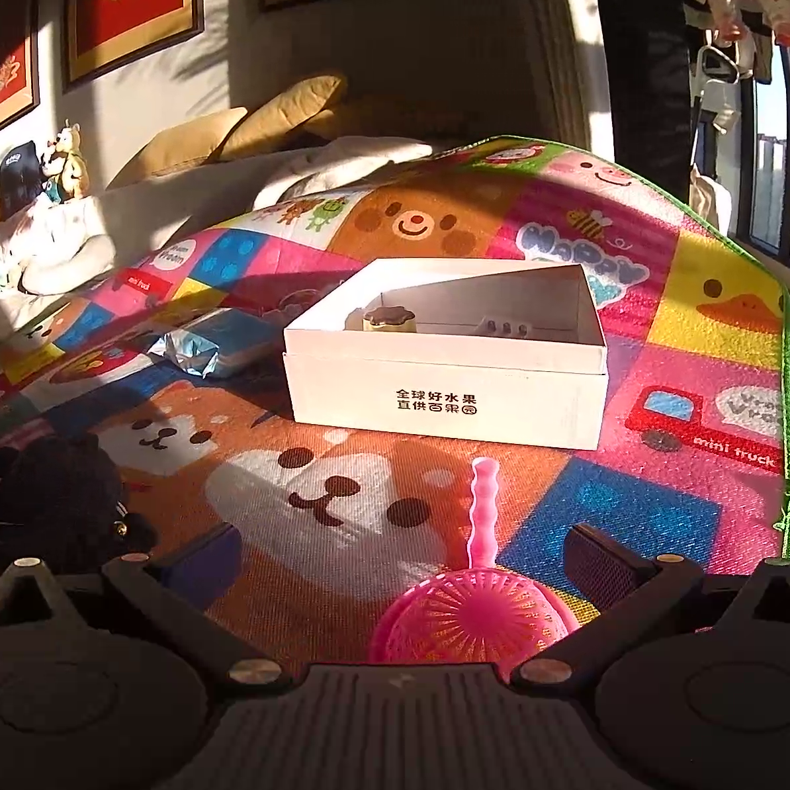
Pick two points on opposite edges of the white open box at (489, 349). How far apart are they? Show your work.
Real span ≈ 19.3 cm
Edges: (283, 333), (607, 359)
Apparent span = √((607 − 283)² + (359 − 333)²) = 325 px
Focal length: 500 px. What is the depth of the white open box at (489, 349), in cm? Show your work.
Distance from the camera = focal length × real span ÷ apparent span = 500 × 19.3 ÷ 325 = 29.7 cm
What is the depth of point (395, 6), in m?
1.07
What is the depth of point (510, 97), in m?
1.09
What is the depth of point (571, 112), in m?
0.78
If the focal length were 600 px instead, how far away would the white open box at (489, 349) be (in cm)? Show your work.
Distance from the camera = focal length × real span ÷ apparent span = 600 × 19.3 ÷ 325 = 35.6 cm
